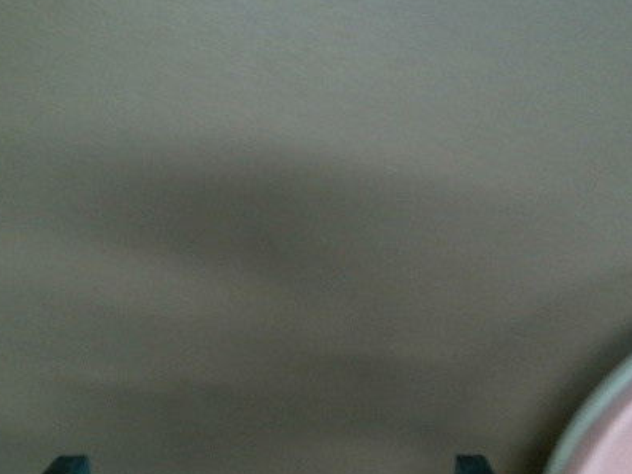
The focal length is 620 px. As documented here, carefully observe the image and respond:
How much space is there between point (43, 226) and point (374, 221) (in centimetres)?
11.3

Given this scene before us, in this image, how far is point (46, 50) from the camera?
0.195 meters

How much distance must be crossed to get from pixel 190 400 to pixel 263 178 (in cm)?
8.5

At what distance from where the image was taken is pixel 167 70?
19.9 cm

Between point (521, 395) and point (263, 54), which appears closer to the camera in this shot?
point (263, 54)

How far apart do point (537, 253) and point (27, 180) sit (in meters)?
0.178

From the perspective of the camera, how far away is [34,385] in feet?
0.718

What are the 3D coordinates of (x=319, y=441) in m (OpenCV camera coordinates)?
(0.001, 0.077, 0.231)

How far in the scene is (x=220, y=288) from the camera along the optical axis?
216 millimetres

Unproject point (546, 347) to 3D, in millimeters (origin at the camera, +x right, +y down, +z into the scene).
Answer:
(86, 41, 229)

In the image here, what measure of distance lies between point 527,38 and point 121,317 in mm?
168

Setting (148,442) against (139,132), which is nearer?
(139,132)

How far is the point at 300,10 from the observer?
19.8 cm

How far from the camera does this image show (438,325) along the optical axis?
22.5 cm

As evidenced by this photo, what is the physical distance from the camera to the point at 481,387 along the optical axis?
231 millimetres

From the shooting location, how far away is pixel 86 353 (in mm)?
218

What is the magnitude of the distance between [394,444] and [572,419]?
0.228ft

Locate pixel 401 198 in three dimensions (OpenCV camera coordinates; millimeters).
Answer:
(30, -13, 214)

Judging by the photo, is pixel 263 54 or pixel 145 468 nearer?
pixel 263 54

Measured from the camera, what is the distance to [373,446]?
23.3cm

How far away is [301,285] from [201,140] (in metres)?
0.061
